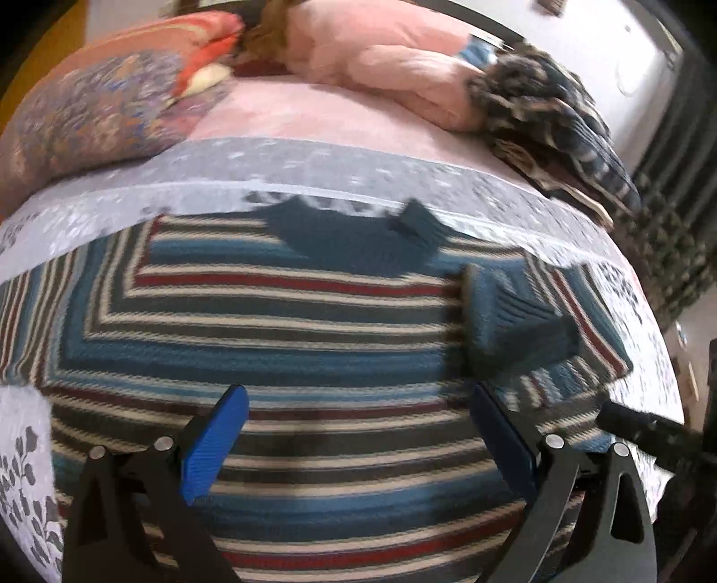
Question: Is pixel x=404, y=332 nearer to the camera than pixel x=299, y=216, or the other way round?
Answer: pixel x=404, y=332

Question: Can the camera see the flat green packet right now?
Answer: no

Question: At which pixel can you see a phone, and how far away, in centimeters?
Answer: I don't see any phone in this image.

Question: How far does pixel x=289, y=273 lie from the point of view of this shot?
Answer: roughly 21.5 cm

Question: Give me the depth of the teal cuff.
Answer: roughly 20.8 cm

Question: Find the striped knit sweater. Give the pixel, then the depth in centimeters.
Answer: x=278, y=341, 18.3 cm

